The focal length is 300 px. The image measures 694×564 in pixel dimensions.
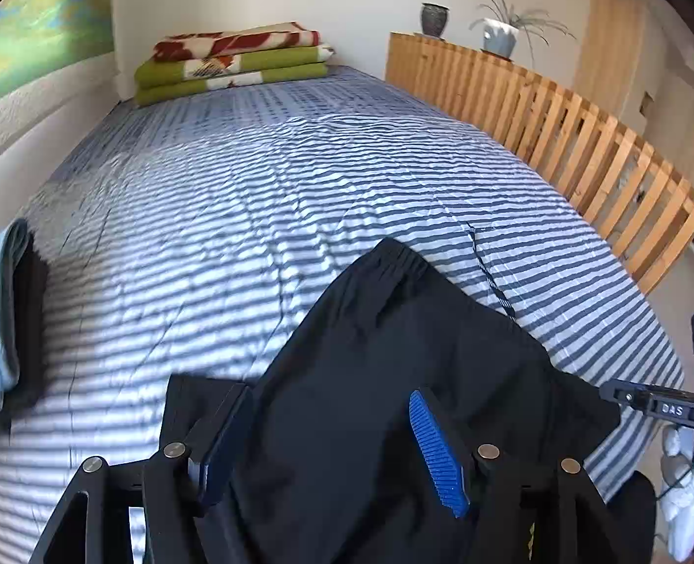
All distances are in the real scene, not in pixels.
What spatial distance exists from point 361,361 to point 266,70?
1.275 m

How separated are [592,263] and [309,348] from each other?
54.3 centimetres

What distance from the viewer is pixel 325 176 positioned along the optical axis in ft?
1.632

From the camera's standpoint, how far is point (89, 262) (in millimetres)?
339

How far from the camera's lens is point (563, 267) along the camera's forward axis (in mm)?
421

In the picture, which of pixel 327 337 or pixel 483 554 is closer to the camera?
pixel 483 554

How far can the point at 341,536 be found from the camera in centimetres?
16.7

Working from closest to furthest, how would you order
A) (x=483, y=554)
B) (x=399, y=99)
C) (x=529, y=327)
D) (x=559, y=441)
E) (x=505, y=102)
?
(x=483, y=554)
(x=559, y=441)
(x=529, y=327)
(x=505, y=102)
(x=399, y=99)

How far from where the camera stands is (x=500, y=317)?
12.09 inches

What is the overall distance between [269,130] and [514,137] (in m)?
0.670

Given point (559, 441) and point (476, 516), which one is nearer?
point (476, 516)

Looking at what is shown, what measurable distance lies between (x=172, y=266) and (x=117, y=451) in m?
0.231

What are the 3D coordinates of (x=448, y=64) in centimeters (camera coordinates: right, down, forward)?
(36.6, -79.4, 85.4)

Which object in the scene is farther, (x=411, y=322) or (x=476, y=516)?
(x=411, y=322)

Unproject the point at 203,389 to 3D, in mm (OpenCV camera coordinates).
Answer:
(-127, 93, 238)

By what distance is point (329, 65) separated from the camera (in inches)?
55.95

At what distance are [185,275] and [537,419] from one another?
416 mm

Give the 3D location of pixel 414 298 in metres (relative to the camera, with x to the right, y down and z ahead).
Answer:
(0.071, 0.017, 0.318)

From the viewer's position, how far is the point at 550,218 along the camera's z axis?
0.522 meters

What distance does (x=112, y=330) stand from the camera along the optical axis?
0.891 ft

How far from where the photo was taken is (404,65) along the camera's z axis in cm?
106.0

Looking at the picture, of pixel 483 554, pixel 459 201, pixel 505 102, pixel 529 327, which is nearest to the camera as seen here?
pixel 483 554
